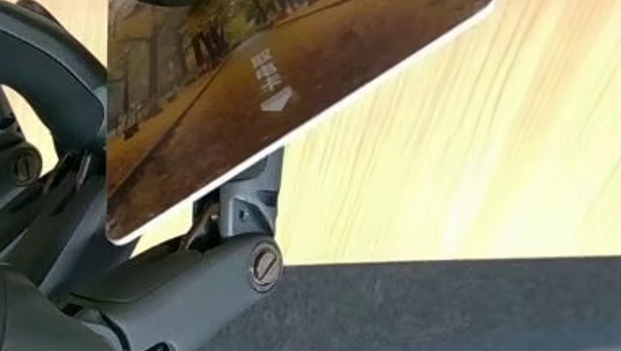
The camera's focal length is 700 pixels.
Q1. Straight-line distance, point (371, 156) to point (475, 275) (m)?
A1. 1.347 m

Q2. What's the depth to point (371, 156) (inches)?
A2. 12.7 in

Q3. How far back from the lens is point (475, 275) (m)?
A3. 1.610 m

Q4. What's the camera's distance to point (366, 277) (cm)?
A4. 150.7 cm

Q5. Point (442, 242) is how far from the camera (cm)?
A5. 37.3 cm

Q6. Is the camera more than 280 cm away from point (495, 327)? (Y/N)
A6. N

